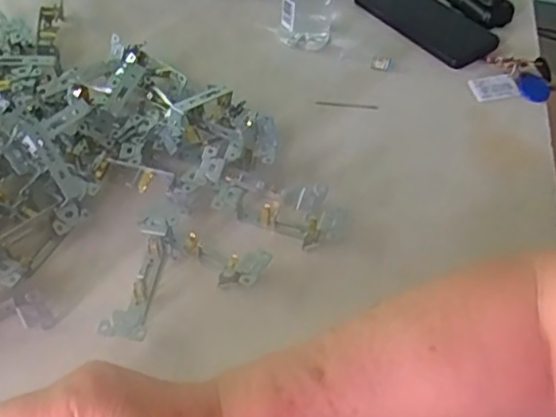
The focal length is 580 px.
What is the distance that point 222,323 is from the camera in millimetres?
414

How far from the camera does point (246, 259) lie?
432 mm

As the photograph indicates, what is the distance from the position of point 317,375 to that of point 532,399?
0.452ft

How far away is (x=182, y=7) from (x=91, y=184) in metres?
0.301

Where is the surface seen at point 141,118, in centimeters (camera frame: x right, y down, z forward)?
(-12.2, -8.0, 51.5)

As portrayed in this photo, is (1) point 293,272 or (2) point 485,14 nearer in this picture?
(1) point 293,272

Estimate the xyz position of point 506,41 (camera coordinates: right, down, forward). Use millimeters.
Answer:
(264, -193, 672)

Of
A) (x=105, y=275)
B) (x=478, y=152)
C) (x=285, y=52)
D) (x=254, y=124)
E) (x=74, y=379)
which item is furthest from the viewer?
(x=285, y=52)

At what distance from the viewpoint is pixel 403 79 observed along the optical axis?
613 mm

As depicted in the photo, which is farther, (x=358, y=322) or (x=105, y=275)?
(x=105, y=275)

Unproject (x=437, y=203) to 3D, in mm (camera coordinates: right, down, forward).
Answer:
(144, -5, 525)

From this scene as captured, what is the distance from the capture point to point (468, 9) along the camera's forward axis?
2.311 feet

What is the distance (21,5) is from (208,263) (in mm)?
438

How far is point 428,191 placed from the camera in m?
0.531

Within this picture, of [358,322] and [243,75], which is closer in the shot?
[358,322]

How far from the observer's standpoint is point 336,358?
0.344m

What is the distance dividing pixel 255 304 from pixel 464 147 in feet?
0.880

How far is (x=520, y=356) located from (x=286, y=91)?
1.121 ft

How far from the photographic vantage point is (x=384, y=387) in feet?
1.107

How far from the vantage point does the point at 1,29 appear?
58.8 centimetres

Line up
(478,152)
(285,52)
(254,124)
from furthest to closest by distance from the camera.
1. (285,52)
2. (478,152)
3. (254,124)

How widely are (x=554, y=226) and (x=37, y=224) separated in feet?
1.386

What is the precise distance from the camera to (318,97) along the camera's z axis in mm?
589
